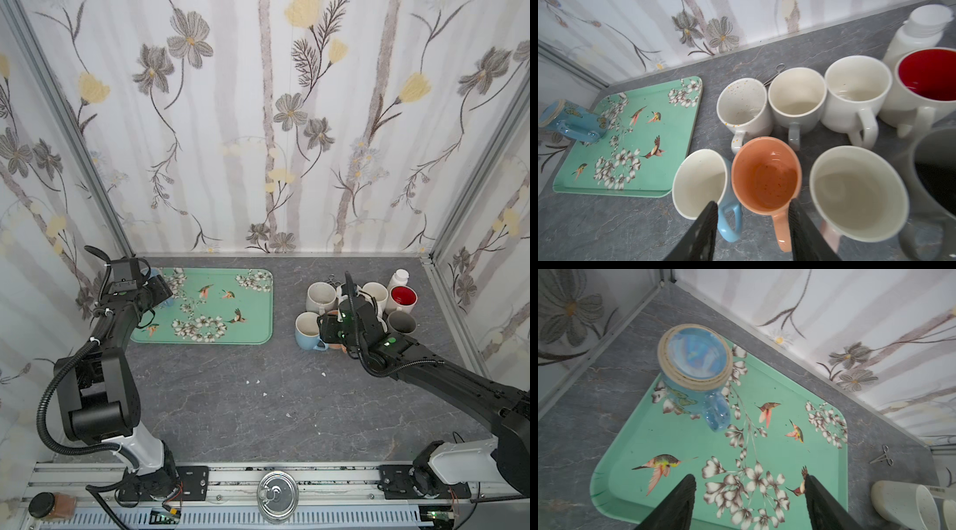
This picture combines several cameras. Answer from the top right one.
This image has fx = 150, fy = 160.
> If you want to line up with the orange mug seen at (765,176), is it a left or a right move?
right
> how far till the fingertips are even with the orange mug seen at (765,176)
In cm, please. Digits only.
13.6
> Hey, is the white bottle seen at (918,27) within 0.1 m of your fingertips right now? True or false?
False.
